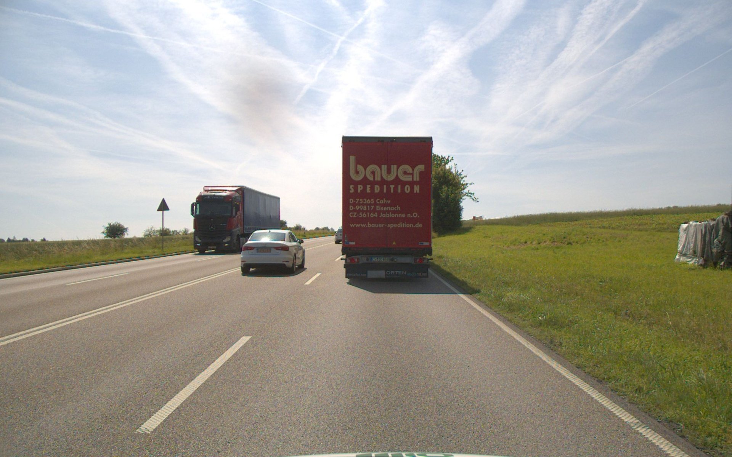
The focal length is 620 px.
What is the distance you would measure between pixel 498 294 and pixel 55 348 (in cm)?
830

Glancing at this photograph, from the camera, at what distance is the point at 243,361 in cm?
701

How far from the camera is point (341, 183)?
55.6ft

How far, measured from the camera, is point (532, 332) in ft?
29.7

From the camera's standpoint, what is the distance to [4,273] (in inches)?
762

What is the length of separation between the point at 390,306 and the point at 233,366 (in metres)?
5.41

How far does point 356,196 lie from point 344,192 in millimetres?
348

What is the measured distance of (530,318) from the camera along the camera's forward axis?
10.4 meters

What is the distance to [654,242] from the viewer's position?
37647mm

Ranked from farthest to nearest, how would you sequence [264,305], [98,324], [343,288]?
[343,288]
[264,305]
[98,324]

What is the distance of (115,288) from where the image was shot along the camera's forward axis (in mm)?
15550

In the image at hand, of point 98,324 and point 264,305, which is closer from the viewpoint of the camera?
point 98,324

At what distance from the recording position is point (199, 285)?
52.4 ft

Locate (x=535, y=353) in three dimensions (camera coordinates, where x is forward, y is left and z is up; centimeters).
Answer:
(756, -201, -151)

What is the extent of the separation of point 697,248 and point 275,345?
64.3ft

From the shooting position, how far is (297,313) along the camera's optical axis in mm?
10870

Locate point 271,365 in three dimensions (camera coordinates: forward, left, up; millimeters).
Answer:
(6883, 1121, -1503)

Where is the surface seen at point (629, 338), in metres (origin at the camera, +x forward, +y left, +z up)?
(8.08, -3.37, -1.42)

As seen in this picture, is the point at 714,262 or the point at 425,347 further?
the point at 714,262

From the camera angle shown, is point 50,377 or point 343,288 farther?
point 343,288

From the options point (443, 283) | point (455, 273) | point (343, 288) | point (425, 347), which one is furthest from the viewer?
point (455, 273)

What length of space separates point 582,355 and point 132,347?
560 centimetres

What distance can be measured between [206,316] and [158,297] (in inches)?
128
